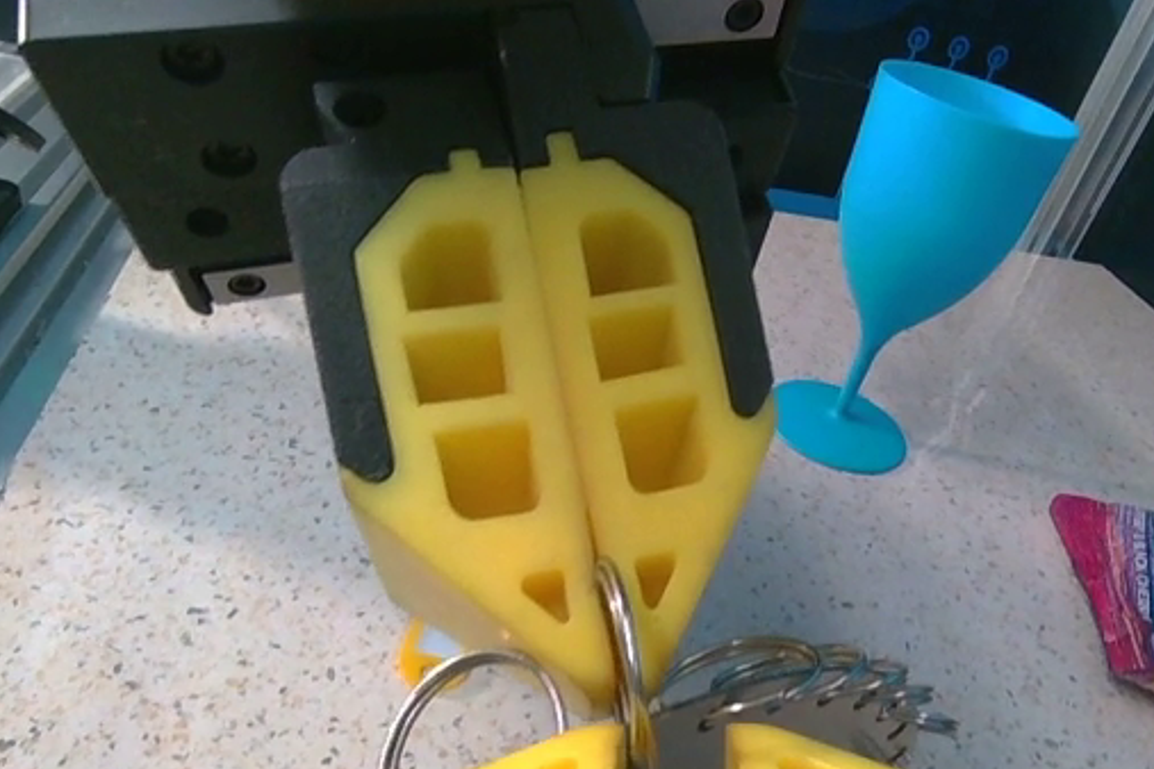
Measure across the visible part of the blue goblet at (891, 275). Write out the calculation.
Actual size ≈ 18.2 cm
Edge pixels: (802, 454), (988, 83)
Size in pixels = √((988 − 802)² + (454 − 83)²) = 415 px
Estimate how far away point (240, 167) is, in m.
0.12
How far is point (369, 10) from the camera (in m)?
0.11
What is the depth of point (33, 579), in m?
0.26
